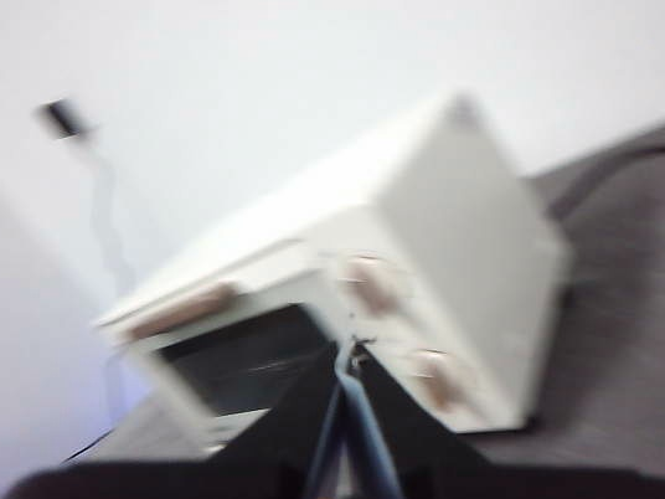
**Question:** the depth at the spot at [628, 279]? I need it in mm. Answer in a sentence.
**Answer:** The spot at [628, 279] is at a depth of 465 mm.

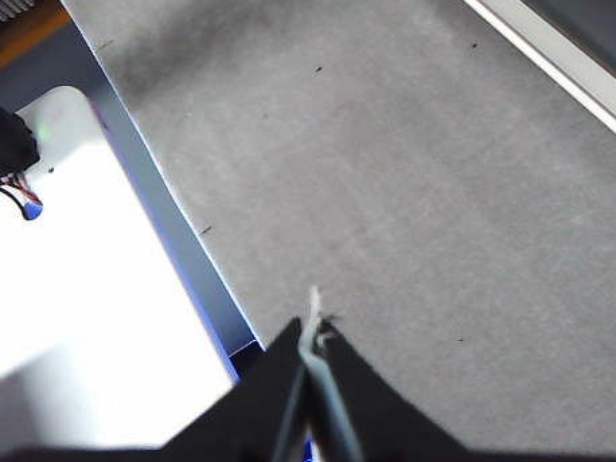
**Question:** the depth at the spot at [24, 179]? I need it in mm. Answer in a sentence.
**Answer:** The spot at [24, 179] is at a depth of 511 mm.

